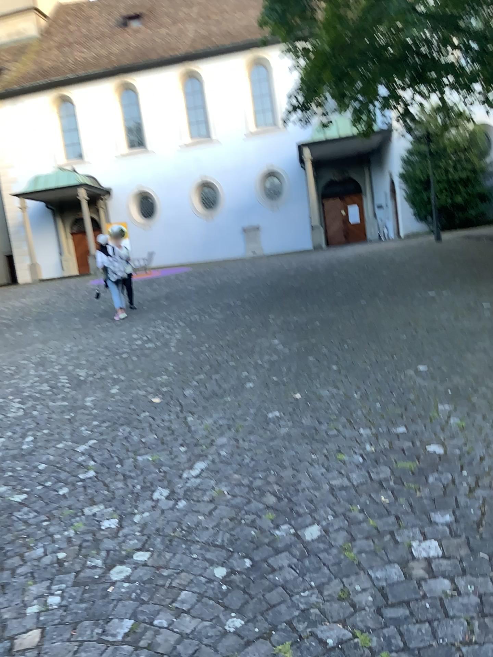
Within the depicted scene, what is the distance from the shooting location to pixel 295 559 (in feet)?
7.09

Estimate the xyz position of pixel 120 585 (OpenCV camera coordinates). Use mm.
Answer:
(-498, 1054, 2184)

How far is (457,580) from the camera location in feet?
6.21

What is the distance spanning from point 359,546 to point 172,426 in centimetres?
197

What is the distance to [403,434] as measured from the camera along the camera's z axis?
3.09 m

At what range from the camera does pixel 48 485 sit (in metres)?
3.22

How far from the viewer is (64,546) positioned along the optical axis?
99.6 inches

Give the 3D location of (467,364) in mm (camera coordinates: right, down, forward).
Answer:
(1664, 324, 4102)

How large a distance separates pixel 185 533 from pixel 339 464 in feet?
2.91

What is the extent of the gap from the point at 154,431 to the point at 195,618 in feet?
6.44

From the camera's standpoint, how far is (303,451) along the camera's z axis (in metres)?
3.10

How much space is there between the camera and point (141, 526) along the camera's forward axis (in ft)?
8.53

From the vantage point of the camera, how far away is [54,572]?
235cm

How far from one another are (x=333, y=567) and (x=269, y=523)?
429 mm

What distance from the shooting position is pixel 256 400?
4.11m

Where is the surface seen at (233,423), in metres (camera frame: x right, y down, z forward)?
(-0.08, 0.70, 3.72)

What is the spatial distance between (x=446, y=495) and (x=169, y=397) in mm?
2592
